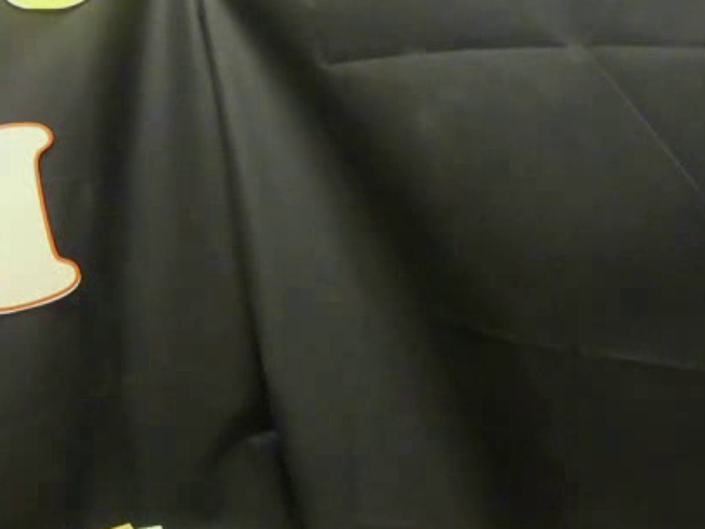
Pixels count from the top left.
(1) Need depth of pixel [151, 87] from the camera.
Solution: roughly 77.6 centimetres
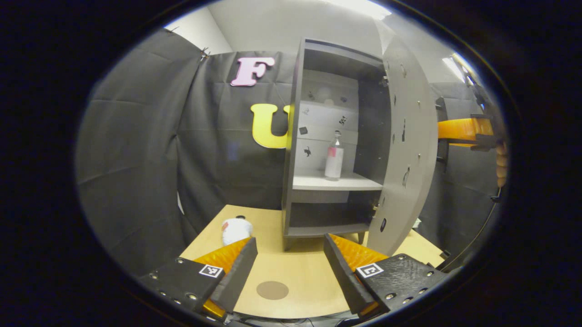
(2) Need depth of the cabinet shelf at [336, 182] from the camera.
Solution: roughly 15.6 centimetres
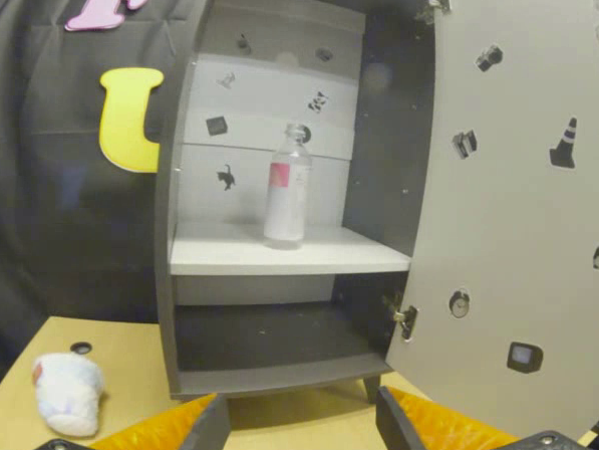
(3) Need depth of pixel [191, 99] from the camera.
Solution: roughly 16.5 centimetres
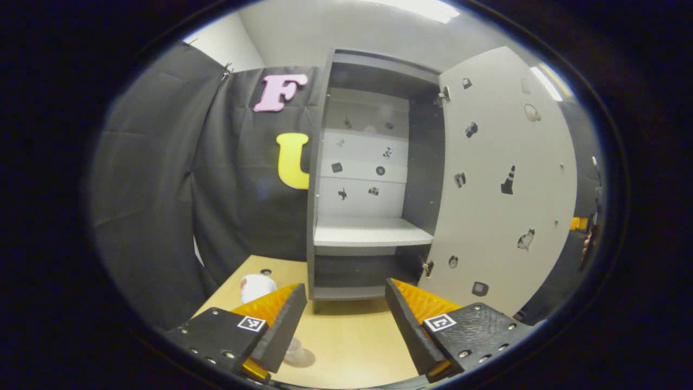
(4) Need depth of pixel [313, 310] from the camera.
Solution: roughly 49.6 centimetres
